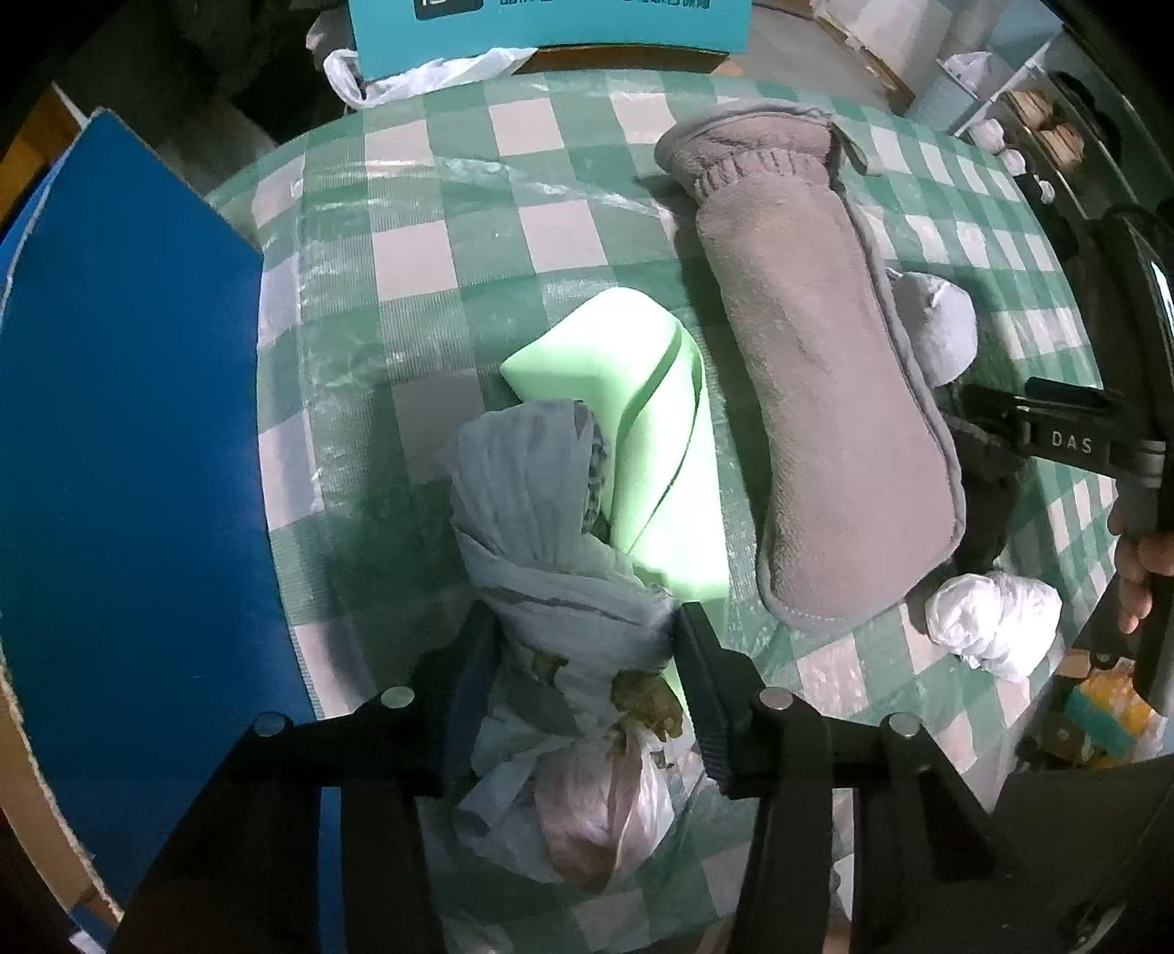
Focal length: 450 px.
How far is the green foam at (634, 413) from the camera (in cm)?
15.9
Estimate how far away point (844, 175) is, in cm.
17.7
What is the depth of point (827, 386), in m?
0.12
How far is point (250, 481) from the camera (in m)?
0.12
